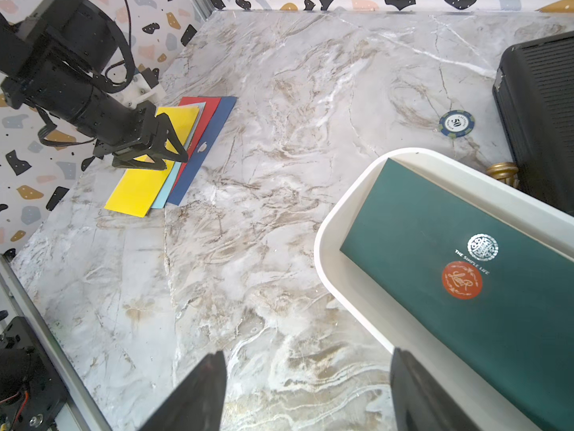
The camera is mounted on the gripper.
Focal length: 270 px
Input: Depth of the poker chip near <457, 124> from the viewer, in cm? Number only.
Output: 32.1
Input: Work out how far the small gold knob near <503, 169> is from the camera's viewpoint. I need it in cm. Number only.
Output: 25.5
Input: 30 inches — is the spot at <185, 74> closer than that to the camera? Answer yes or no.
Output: yes
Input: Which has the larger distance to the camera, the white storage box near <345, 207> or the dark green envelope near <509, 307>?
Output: white storage box
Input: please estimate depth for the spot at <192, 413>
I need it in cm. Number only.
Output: 7.5
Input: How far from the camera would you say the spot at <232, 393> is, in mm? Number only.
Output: 299
